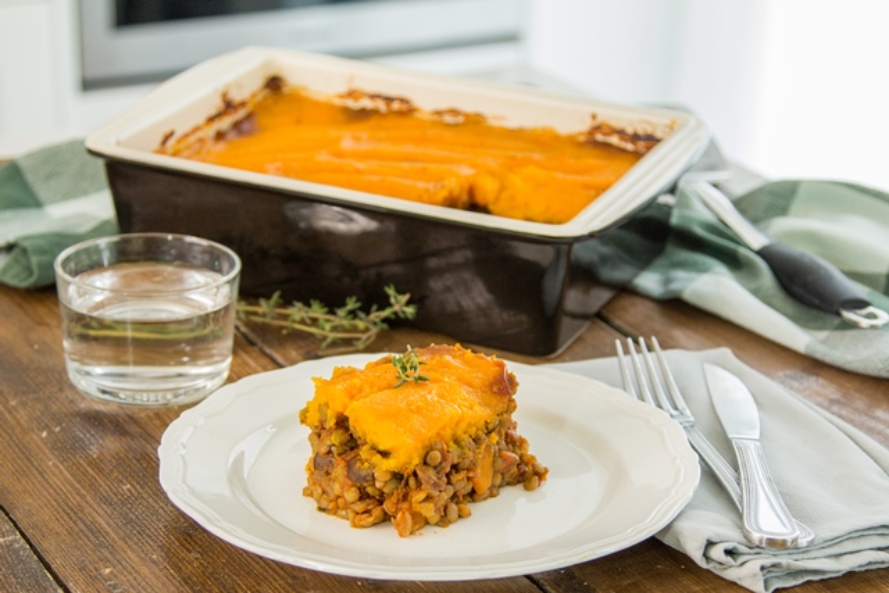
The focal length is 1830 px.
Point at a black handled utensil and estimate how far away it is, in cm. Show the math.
Position in the image: (786, 259)
Edges: (689, 172), (881, 325)
Apparent size = sqrt((881 - 689)**2 + (325 - 172)**2) = 246 px
Real size ~ 14.0 cm
Depth = focal length * real size / apparent size = 1830 * 14.0 / 246 = 104.1 cm
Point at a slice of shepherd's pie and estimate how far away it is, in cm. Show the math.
Position in the image: (414, 438)
Edges: (309, 460), (514, 421)
Apparent size = sqrt((514 - 309)**2 + (460 - 421)**2) = 209 px
Real size ~ 9.1 cm
Depth = focal length * real size / apparent size = 1830 * 9.1 / 209 = 79.7 cm
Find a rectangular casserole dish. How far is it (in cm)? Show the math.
Position in the image: (391, 231)
Edges: (86, 143), (661, 243)
Apparent size = sqrt((661 - 86)**2 + (243 - 143)**2) = 584 px
Real size ~ 32.1 cm
Depth = focal length * real size / apparent size = 1830 * 32.1 / 584 = 100.6 cm
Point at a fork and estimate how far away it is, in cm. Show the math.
Position in the image: (681, 414)
Edges: (617, 342), (798, 545)
Apparent size = sqrt((798 - 617)**2 + (545 - 342)**2) = 272 px
Real size ~ 13.3 cm
Depth = focal length * real size / apparent size = 1830 * 13.3 / 272 = 89.5 cm
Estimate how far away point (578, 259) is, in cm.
95.7
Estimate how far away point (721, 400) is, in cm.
90.7
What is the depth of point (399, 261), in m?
0.98
